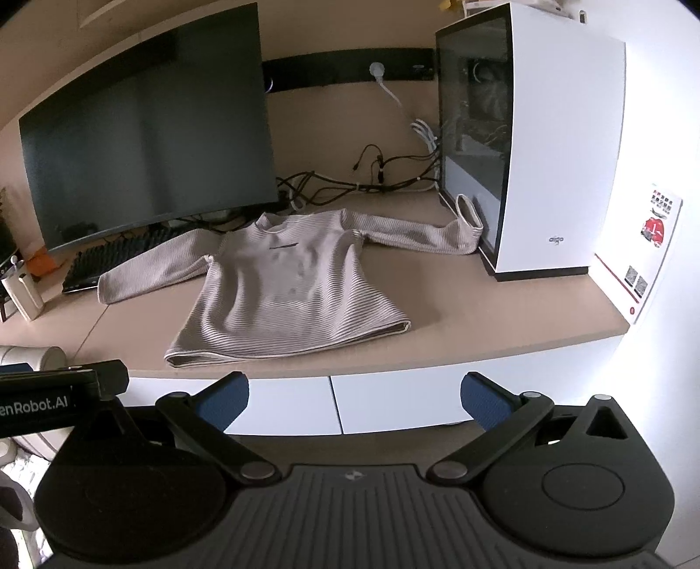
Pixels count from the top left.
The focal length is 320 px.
- Locate a computer case and estimate the distance from the camera (inches).
- (547, 153), 14 inches
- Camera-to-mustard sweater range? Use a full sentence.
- This image doesn't seem to have a mustard sweater in it.
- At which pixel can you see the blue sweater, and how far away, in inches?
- I can't see the blue sweater here.
